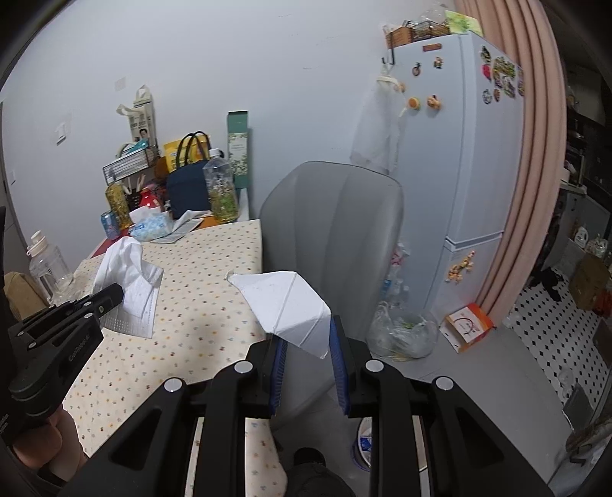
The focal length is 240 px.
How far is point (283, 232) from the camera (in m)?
0.739
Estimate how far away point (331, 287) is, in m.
0.684
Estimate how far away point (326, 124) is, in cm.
98.4
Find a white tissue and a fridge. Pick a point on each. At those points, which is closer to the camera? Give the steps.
White tissue: pixel (287, 307), depth ≈ 11.4 cm
Fridge: pixel (458, 150), depth ≈ 65.5 cm
Comparison: 11.4 < 65.5
Closer: white tissue
